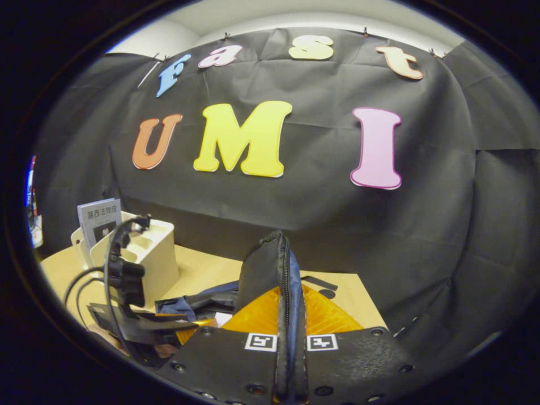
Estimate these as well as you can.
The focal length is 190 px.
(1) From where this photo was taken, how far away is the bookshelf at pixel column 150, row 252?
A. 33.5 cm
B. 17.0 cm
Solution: A
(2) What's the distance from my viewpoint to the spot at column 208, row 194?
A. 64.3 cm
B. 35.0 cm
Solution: A
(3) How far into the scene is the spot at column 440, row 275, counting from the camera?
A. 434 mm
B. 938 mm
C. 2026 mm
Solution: A
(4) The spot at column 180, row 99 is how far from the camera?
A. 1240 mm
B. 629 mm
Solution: B
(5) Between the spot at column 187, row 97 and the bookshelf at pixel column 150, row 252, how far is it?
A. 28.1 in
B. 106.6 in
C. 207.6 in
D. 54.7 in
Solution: A
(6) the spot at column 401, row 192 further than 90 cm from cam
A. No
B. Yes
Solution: A
